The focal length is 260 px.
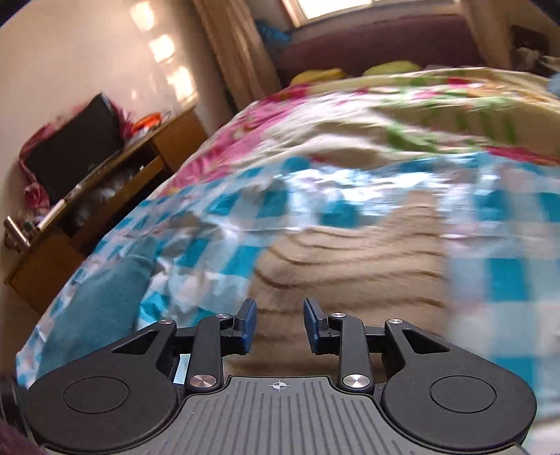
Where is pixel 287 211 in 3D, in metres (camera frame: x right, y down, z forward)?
(0.012, -0.025, 0.403)

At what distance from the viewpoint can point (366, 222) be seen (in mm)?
340

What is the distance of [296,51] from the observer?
1784 millimetres

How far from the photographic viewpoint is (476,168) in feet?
1.003

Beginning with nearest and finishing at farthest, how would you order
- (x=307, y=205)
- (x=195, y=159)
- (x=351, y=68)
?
(x=307, y=205), (x=195, y=159), (x=351, y=68)

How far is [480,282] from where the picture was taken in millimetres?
201

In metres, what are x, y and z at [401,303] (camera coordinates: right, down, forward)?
(0.098, 0.061, 0.189)

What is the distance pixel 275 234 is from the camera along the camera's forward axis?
376 mm

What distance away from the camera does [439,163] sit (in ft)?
1.167

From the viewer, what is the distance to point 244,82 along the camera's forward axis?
6.447ft

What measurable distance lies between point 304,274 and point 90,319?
33.4cm

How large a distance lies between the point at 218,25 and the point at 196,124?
118.2cm

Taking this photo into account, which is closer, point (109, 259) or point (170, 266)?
point (170, 266)

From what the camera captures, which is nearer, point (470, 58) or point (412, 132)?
point (412, 132)

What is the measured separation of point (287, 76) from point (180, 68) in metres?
0.897

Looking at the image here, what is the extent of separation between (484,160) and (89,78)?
2000mm

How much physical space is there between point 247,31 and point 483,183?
2.166 m

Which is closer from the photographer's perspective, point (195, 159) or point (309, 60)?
point (195, 159)

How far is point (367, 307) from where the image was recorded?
0.198 metres

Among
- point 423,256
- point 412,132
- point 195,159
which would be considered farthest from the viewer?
point 195,159

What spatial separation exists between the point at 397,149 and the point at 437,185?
5.67 inches

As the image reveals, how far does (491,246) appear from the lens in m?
0.221

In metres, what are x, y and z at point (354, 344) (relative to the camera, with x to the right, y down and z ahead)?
(0.023, 0.036, 0.073)
